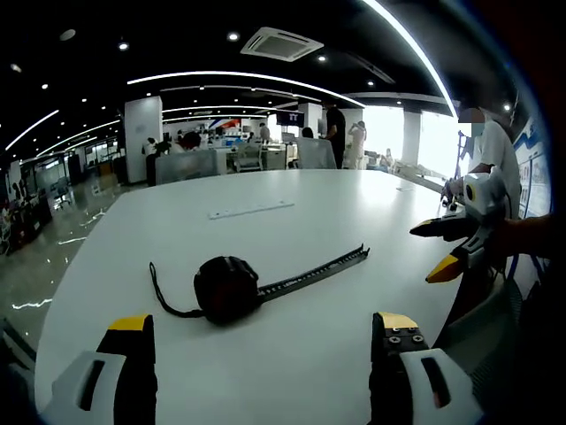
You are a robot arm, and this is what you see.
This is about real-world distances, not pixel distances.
Q: Point [417, 140] from point [256, 150], distance?
A: 437 centimeters.
Q: closer one? point [407, 134] / point [239, 148]
A: Point [239, 148].
Q: What depth does the camera see point [255, 72] at?
A: 368 centimeters.
Q: Estimate how far from the lens point [279, 119] is.
A: 374 centimeters.
